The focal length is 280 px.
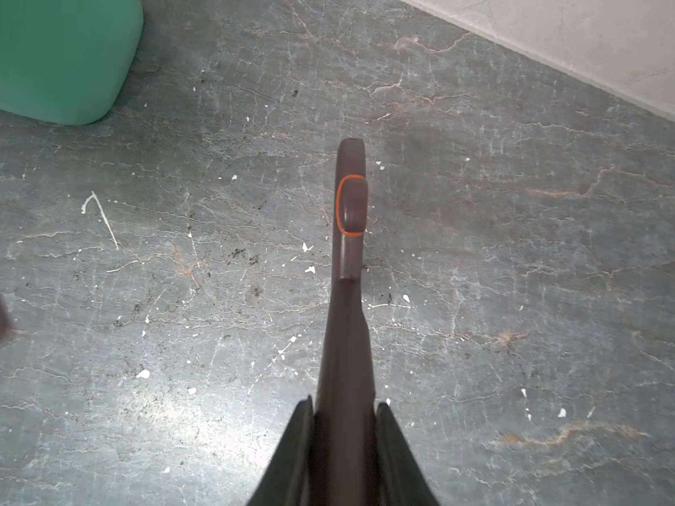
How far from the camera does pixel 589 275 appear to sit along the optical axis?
0.329 metres

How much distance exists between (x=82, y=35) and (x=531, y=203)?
0.499 metres

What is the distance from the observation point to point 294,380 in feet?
0.985

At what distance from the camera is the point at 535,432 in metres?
0.302

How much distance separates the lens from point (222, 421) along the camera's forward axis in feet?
0.957

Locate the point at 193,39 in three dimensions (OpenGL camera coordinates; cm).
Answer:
(-17.5, 24.6, -35.1)

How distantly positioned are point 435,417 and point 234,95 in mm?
413

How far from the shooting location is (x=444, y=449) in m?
0.296

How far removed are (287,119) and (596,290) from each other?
0.412 meters

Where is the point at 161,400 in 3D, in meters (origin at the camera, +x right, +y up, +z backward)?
(-0.179, -0.141, -0.292)

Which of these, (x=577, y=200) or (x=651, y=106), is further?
(x=651, y=106)

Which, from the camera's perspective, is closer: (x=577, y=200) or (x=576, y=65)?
(x=577, y=200)

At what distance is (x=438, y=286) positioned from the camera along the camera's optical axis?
1.051 ft

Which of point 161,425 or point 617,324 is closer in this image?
point 161,425

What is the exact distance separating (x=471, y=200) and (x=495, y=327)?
0.140 m

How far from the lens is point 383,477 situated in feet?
0.215

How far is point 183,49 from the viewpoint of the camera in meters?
0.349
